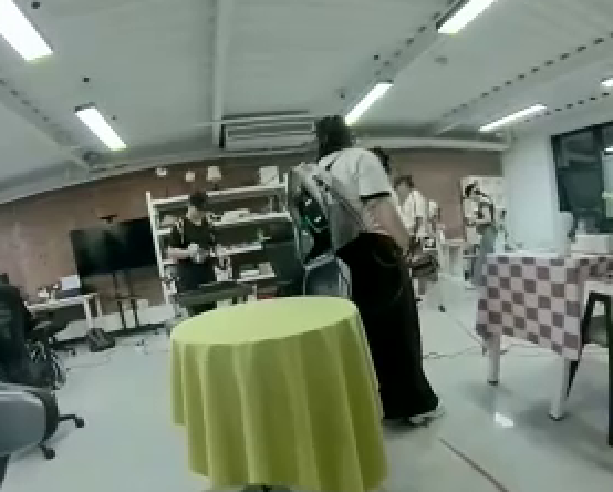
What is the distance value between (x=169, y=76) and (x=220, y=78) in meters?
0.539

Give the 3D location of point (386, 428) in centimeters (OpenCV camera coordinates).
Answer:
(41.2, 87.6, 145.3)

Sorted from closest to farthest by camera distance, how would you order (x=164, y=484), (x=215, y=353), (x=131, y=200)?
(x=215, y=353)
(x=164, y=484)
(x=131, y=200)

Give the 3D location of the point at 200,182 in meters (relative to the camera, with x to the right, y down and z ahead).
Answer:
(-1.543, -0.967, 4.844)

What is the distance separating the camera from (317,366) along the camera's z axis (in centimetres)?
79.5

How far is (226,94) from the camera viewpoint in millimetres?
3888

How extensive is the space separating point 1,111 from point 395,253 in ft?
12.611

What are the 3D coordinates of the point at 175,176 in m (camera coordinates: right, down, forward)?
(-1.906, -1.088, 4.803)

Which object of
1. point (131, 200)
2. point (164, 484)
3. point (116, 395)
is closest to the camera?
point (164, 484)

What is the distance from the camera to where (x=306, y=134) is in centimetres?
488.9

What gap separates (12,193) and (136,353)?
3342 mm

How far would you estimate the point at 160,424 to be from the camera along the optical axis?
5.467ft

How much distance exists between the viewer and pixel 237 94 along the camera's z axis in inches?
155.05

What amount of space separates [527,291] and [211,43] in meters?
3.128

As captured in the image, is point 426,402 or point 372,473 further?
point 426,402

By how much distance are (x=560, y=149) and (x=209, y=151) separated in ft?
17.813

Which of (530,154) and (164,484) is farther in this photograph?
(530,154)

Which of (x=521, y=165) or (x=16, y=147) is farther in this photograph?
(x=521, y=165)

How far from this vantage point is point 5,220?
4.055m

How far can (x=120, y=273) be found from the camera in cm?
449.5

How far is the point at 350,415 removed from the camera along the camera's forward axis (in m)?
0.831

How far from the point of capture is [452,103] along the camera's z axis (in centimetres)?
500.7

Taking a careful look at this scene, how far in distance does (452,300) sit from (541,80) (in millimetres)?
3110
